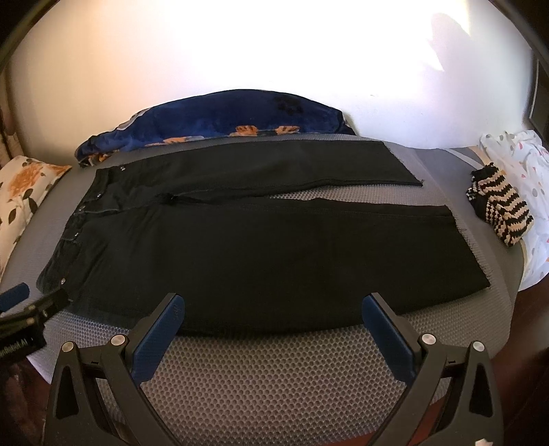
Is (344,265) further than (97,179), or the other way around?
(97,179)

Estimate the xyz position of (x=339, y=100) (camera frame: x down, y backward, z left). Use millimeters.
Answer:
(-374, -496, -188)

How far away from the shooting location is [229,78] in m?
0.45

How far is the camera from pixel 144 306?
0.21 m

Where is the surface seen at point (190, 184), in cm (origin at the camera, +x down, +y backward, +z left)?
(-8.3, -34.6, 14.3)

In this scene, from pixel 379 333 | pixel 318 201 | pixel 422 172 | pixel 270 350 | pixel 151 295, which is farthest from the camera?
pixel 422 172

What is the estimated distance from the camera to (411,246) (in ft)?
0.87

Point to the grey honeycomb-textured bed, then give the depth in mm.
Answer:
(275, 377), 168 mm

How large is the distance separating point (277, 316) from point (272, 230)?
118 mm

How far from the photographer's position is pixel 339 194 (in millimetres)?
345

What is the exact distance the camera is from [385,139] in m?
0.57

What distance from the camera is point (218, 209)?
310 millimetres

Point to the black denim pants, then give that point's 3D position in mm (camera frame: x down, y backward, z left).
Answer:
(261, 254), at (27, -260, 14)

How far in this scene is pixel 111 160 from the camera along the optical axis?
1.556ft

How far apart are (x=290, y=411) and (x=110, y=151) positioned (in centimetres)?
73.3

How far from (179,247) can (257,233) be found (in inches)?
4.18

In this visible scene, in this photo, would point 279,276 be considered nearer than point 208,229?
Yes

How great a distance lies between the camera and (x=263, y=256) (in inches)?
10.14

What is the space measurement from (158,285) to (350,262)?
0.782ft
